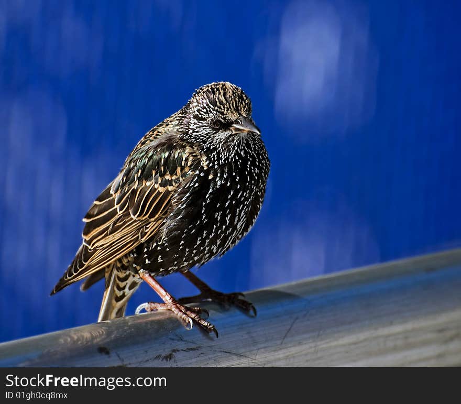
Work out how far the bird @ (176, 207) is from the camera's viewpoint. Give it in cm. approx. 59.8 centimeters
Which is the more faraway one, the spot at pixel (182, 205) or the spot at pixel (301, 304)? the spot at pixel (182, 205)
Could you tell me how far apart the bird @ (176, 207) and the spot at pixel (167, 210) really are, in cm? approx. 0.6 centimeters
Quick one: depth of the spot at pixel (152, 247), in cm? approx. 61.1 centimeters
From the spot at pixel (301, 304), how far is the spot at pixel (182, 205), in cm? approx. 17.6 centimeters
